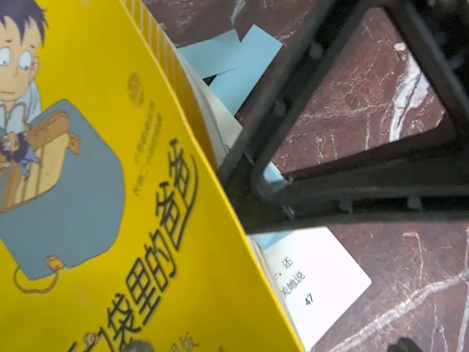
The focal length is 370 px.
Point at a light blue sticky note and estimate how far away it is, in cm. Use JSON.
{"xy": [256, 51], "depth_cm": 20.7}
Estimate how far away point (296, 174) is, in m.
0.103
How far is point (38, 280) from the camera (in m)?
0.144
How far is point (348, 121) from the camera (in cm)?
20.6
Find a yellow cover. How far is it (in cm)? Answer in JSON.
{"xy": [27, 187], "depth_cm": 14.6}
